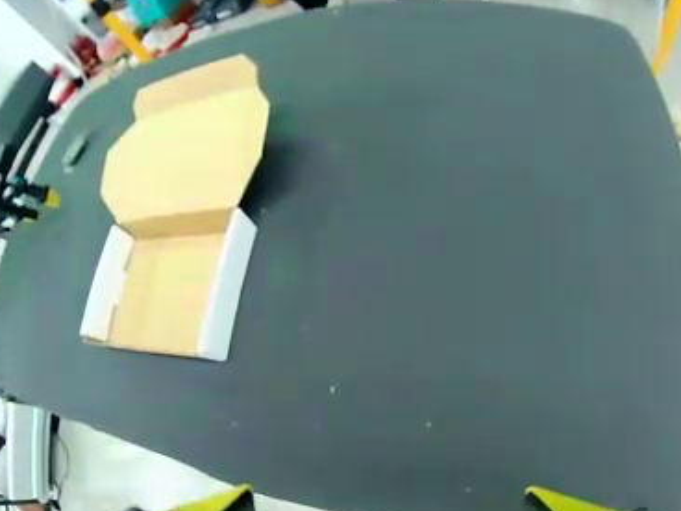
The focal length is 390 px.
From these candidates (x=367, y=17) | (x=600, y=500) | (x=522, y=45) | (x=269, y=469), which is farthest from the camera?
(x=367, y=17)

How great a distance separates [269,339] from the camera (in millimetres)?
348

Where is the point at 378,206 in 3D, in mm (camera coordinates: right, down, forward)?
(36, -48, 372)

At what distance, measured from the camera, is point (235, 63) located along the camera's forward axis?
1.245 feet

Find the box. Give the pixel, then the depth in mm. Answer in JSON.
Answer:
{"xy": [171, 232], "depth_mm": 423}

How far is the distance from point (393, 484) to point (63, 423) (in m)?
1.81

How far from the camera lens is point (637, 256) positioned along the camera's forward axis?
28.1 centimetres

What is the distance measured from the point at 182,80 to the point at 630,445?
1.907 ft

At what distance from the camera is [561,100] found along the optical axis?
1.227ft

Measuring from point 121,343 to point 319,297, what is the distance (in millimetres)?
257

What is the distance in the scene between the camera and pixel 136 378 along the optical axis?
0.38 meters

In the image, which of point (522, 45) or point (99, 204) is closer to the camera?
point (522, 45)

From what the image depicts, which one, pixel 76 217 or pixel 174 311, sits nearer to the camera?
pixel 174 311

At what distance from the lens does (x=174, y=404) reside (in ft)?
1.16

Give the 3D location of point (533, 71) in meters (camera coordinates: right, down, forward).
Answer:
(0.225, -0.244, 0.403)

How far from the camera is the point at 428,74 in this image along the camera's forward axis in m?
0.44

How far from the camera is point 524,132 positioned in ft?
1.20

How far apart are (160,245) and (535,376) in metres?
0.43
